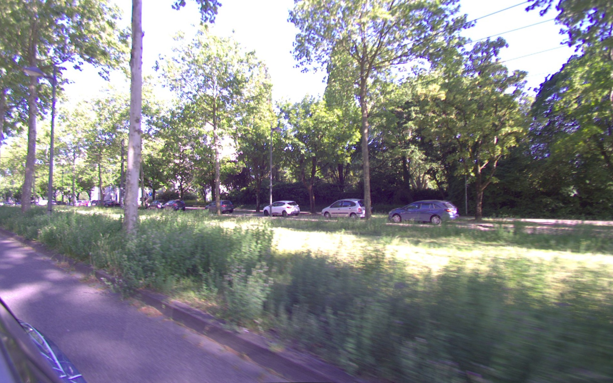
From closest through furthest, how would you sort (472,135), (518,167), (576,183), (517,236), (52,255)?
(52,255) < (517,236) < (472,135) < (576,183) < (518,167)

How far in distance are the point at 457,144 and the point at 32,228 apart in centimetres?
2745

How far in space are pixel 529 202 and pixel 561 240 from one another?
19.1m

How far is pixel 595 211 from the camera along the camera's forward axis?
900 inches

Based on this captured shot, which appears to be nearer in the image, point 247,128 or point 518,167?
point 518,167

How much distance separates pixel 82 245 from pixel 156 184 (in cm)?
4959

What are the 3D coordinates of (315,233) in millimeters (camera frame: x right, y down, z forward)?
(543, 1681, 12739)

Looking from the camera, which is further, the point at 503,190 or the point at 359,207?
the point at 503,190

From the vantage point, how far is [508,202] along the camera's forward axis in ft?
103

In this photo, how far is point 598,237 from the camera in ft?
30.0

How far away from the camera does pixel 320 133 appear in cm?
2690

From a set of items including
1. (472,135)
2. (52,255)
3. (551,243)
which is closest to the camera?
(52,255)

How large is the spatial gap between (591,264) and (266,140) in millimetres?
29509

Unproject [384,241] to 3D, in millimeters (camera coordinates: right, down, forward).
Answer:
(2493, 1505, 9609)

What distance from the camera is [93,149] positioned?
3931cm

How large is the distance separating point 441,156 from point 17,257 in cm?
3051

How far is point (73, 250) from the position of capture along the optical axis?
7225mm

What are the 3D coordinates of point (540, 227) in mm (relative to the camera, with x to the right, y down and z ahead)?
(7619, 1156, 10170)

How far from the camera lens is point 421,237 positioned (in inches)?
445

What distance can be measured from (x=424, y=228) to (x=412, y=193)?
22.7m

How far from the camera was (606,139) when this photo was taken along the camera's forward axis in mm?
22404

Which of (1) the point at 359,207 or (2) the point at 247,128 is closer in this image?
(1) the point at 359,207

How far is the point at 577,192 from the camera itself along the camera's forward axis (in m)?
22.9
